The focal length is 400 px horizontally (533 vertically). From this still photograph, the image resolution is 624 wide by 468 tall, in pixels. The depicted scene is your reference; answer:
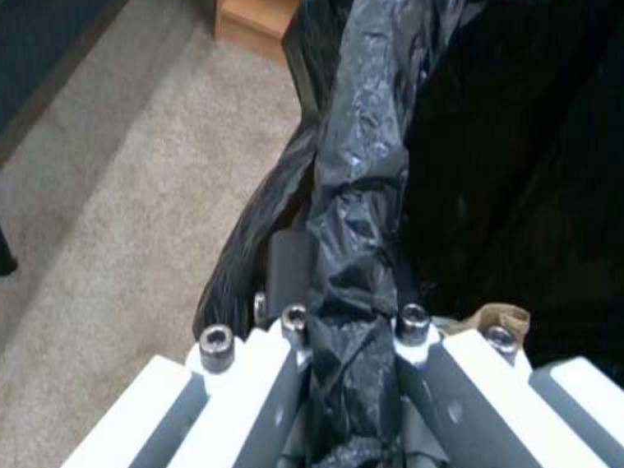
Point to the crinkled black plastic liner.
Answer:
(357, 174)

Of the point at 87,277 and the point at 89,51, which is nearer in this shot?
the point at 87,277

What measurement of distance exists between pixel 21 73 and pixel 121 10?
0.53 meters

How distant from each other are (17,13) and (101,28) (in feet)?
1.60

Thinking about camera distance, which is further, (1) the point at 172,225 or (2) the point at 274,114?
(2) the point at 274,114

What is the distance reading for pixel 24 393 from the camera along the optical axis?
51.4cm

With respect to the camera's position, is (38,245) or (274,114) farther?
(274,114)

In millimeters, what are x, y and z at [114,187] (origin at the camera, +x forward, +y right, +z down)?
(701, -355, -63)

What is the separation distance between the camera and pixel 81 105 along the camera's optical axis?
763mm

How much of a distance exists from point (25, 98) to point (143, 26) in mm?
498

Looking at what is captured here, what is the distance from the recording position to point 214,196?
0.76 m

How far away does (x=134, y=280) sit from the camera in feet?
2.08

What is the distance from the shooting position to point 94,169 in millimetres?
706

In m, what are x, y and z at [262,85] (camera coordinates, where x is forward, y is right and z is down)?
(0.953, -0.120, -0.267)

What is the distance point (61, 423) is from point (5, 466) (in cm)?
6.6

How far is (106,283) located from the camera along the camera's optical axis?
0.62 m

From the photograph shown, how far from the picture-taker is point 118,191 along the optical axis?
0.70m

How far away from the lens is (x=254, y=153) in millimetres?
841
